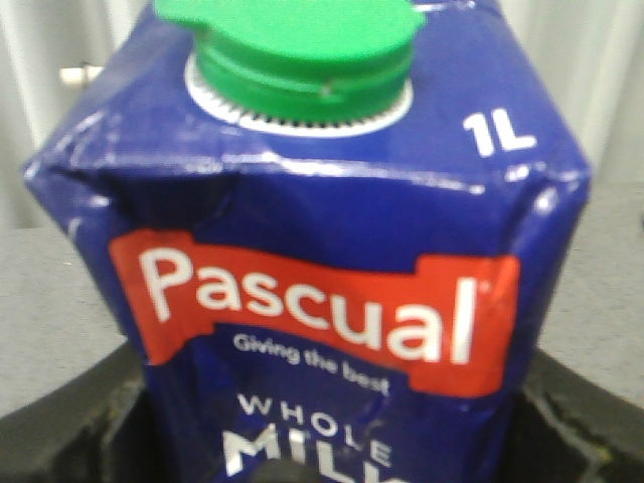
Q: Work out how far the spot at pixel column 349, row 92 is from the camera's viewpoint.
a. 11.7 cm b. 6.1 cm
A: b.
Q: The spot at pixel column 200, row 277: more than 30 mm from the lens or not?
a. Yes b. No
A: a.
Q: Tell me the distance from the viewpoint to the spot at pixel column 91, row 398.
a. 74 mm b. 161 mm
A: a.
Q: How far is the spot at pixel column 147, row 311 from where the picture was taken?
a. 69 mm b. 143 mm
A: a.
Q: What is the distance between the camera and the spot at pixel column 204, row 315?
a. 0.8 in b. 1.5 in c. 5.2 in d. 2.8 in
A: d.
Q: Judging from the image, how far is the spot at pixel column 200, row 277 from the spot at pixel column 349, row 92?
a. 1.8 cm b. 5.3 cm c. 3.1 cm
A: c.
